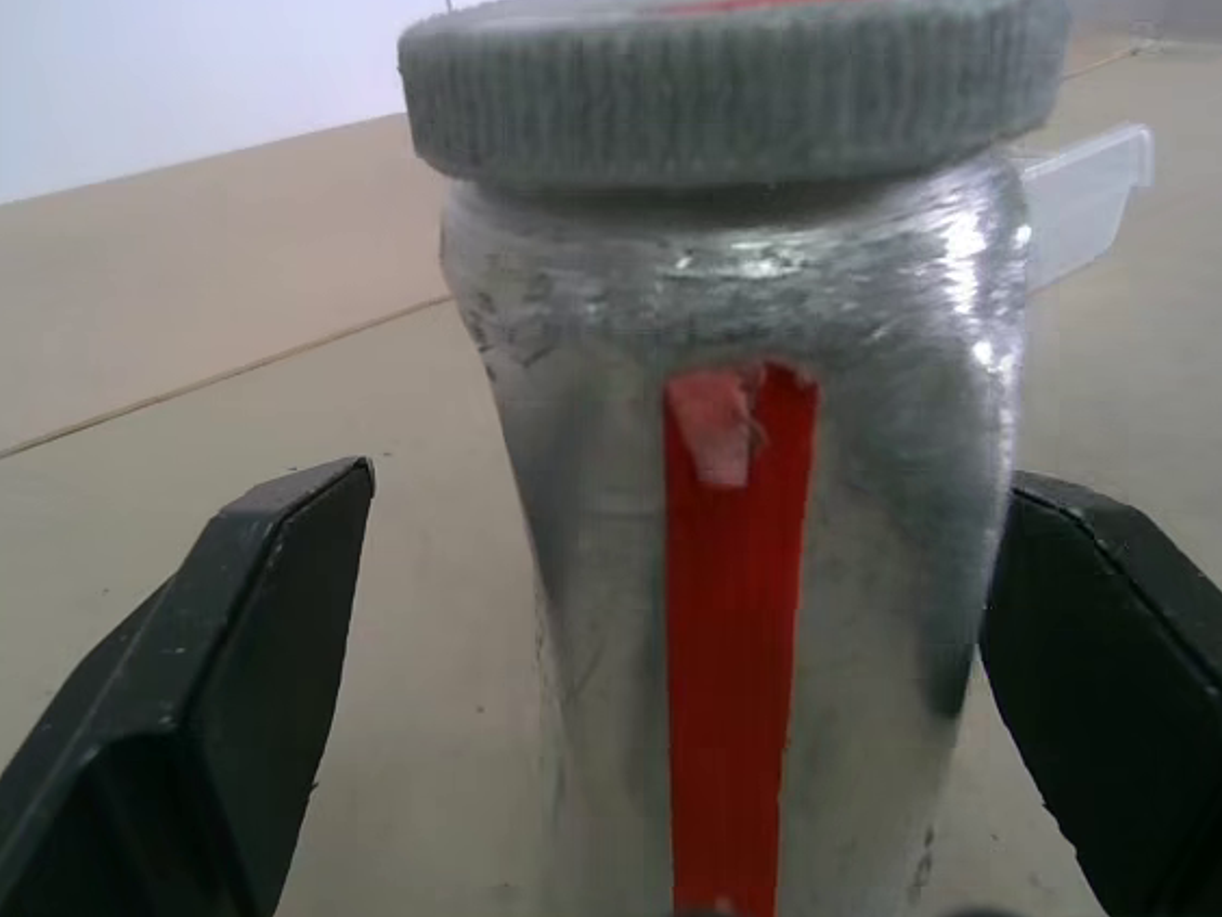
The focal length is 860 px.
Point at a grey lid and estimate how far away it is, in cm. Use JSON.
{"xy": [900, 105], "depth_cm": 5.0}
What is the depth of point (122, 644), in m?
0.063
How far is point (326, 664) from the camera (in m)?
0.082
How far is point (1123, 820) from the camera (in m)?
0.069
